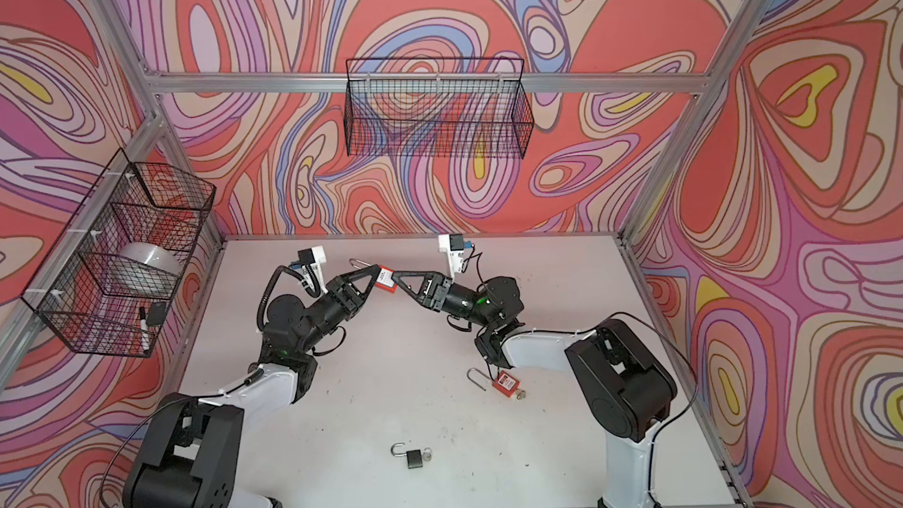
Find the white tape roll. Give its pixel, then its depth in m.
(139, 265), 0.703 m
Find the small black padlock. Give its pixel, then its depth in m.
(415, 459), 0.831 m
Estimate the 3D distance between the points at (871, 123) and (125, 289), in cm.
119.9
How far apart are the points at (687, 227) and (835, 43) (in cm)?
43.3
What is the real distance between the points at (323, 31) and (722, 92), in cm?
85.8
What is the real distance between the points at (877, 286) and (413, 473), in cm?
78.5
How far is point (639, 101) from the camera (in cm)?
99.4
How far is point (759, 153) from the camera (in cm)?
81.8
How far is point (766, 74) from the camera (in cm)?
80.9
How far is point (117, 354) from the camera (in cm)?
69.2
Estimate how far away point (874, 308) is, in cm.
61.3
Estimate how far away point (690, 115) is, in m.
0.996
